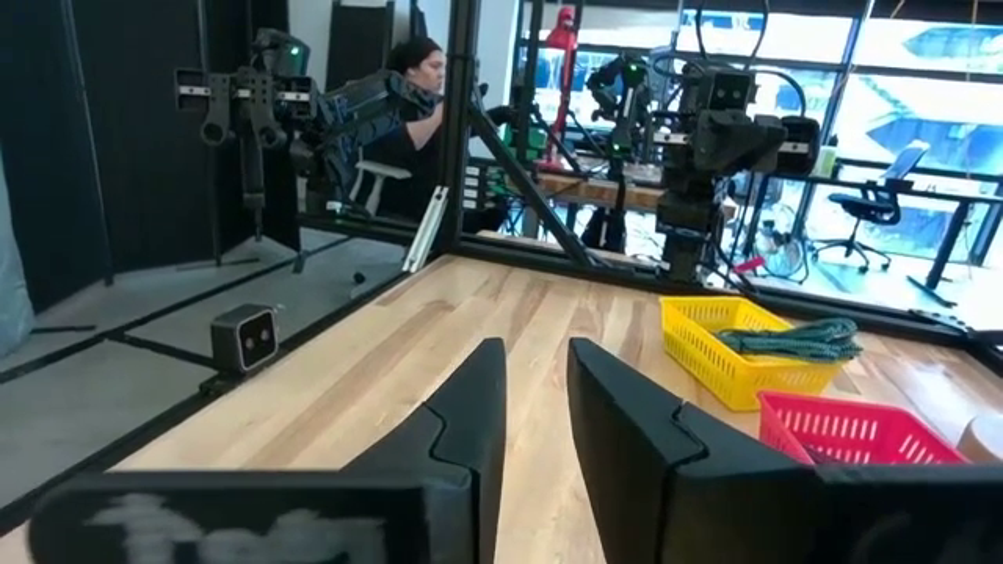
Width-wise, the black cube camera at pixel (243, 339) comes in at 5.2 centimeters.
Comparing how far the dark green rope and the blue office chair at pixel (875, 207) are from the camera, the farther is the blue office chair.
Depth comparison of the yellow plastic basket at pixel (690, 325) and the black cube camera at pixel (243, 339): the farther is the yellow plastic basket.
